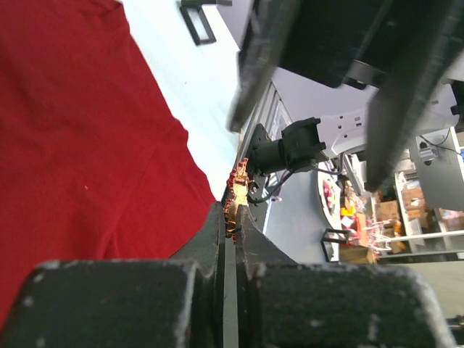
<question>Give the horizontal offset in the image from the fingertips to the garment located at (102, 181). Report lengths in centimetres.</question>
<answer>Just about 13.4 cm left.</answer>
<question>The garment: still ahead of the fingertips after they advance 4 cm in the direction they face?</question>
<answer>Yes</answer>
